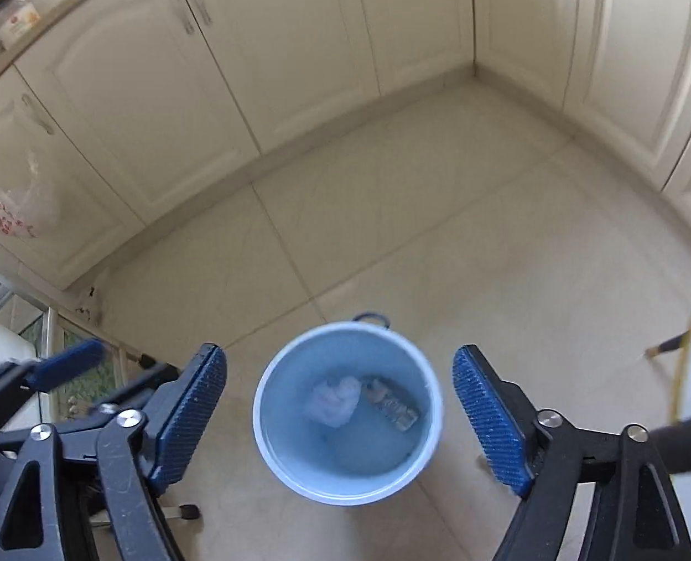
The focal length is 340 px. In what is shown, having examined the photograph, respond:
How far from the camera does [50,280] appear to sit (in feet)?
2.717

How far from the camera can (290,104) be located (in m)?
0.841

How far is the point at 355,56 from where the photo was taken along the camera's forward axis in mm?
803

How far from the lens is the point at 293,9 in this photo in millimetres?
619

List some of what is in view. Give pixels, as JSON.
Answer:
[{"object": "milk carton", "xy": [392, 405]}, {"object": "light blue bucket", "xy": [280, 460]}, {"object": "crumpled clear plastic bag", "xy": [334, 399]}]

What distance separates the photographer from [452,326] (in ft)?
2.121

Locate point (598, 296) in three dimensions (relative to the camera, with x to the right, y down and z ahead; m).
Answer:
(0.537, 0.045, 0.582)

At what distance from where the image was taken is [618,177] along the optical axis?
692 millimetres

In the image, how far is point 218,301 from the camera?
803 millimetres

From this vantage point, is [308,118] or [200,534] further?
[308,118]

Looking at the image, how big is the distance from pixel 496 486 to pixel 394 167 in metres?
0.791

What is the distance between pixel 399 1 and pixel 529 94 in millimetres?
501

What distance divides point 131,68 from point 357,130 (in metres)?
0.680

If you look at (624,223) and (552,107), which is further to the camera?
(552,107)

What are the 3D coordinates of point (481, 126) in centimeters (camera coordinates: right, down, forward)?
(41.1, -45.3, 89.0)

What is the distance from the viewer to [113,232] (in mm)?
857

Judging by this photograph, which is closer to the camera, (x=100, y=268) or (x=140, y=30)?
(x=140, y=30)

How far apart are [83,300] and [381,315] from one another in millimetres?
987
